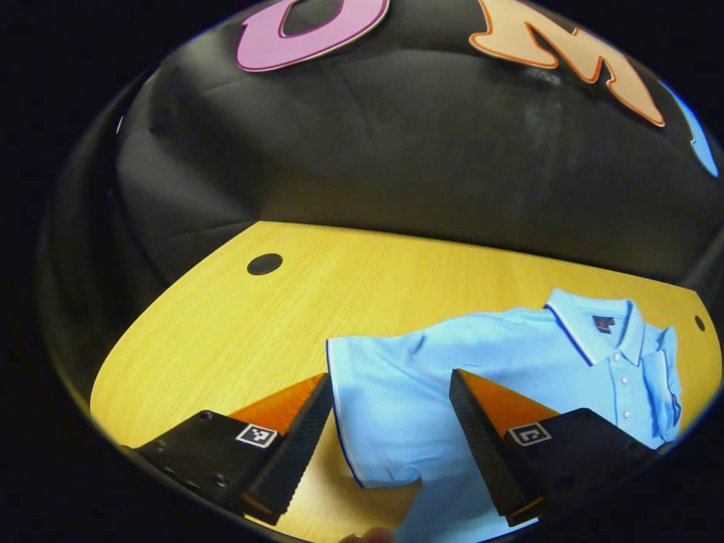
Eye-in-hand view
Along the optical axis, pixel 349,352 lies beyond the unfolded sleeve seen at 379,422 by 1.8 in.
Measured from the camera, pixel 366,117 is 9.2 in away.
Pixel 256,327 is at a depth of 8.9 in.
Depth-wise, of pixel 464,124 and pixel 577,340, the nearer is pixel 577,340.
